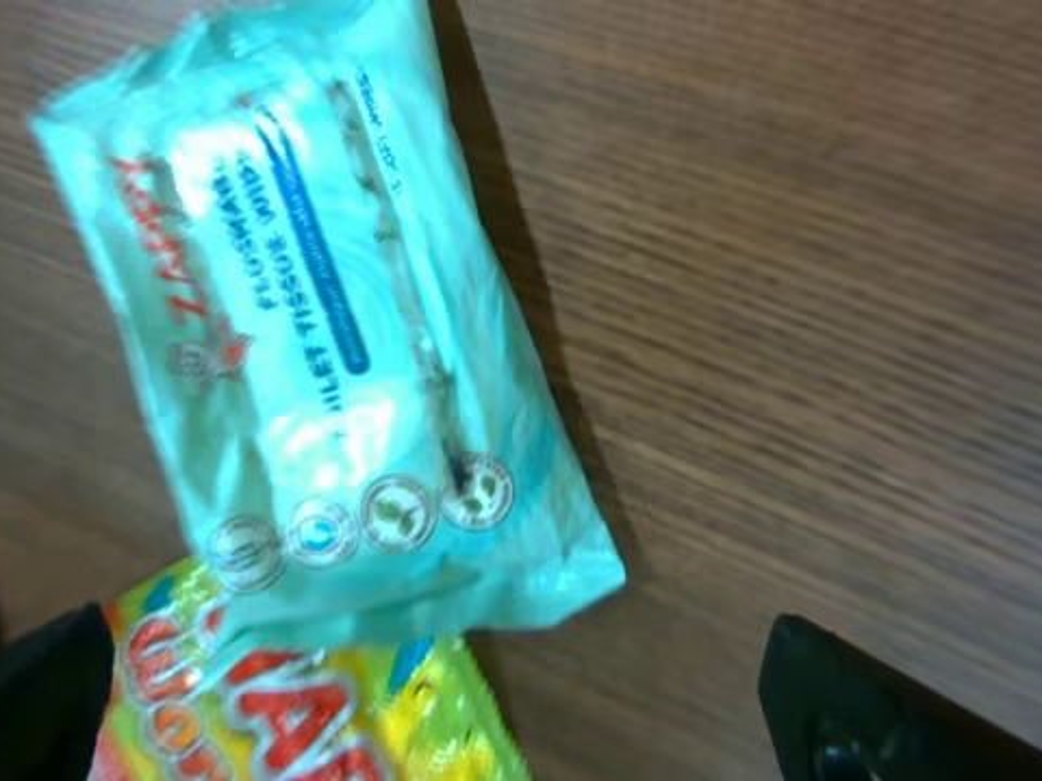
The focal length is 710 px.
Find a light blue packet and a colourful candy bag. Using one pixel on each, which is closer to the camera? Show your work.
Light blue packet: at (391, 521), depth: about 13.2 cm
Colourful candy bag: at (359, 714), depth: about 15.3 cm
Comparison: 13.2 < 15.3
Closer to the camera: light blue packet
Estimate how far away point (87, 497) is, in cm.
18.0
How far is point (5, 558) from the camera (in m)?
0.190
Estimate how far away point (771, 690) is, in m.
0.092
